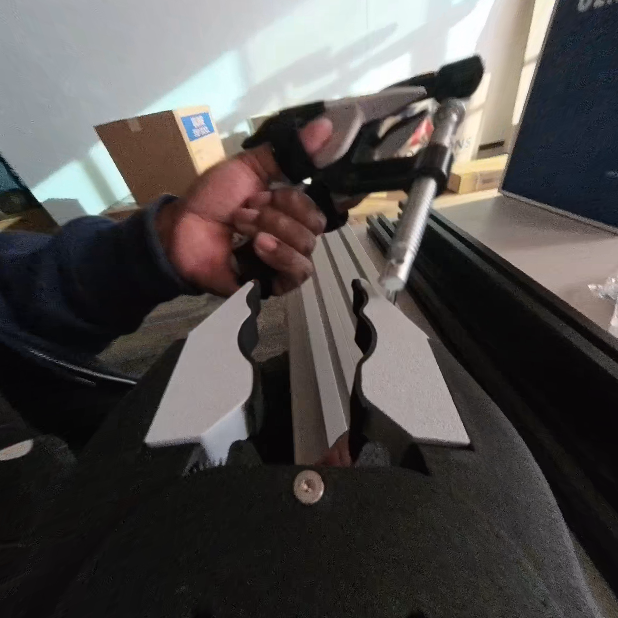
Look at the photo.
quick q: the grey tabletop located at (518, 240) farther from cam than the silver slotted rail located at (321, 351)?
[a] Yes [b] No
a
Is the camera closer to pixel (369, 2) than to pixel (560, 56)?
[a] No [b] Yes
a
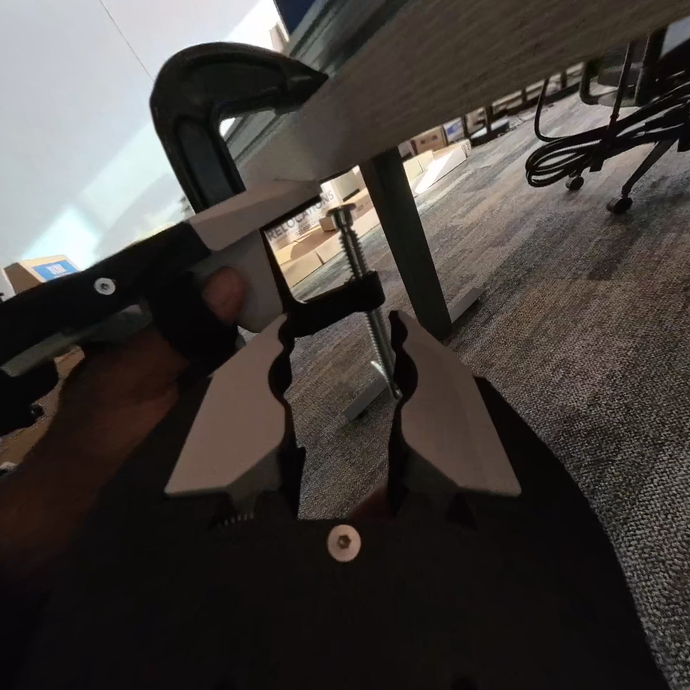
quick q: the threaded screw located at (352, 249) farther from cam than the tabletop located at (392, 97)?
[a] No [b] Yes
b
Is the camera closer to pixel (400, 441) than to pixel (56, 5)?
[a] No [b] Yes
b
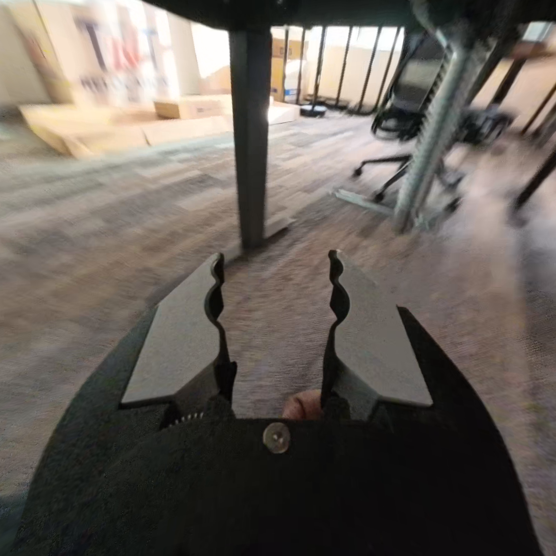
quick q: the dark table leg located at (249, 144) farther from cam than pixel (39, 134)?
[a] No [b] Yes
a
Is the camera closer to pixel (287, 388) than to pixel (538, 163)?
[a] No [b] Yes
b
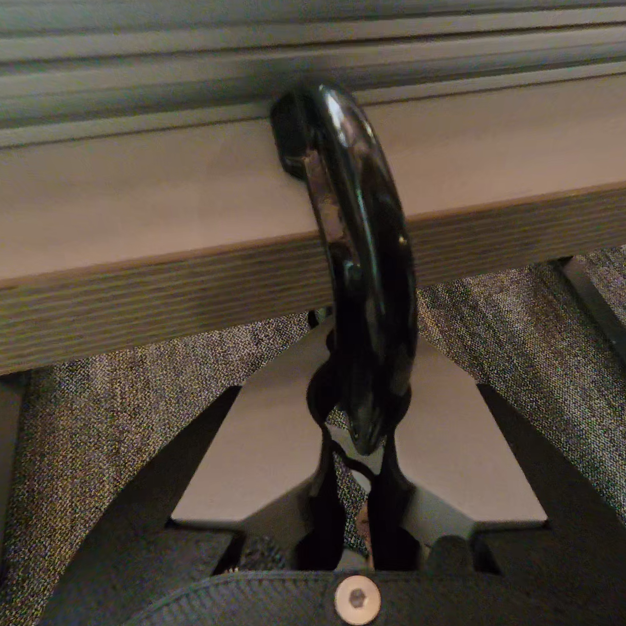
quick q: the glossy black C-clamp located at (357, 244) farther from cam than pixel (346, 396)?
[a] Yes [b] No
b
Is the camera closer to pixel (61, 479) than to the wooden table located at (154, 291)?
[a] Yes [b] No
b
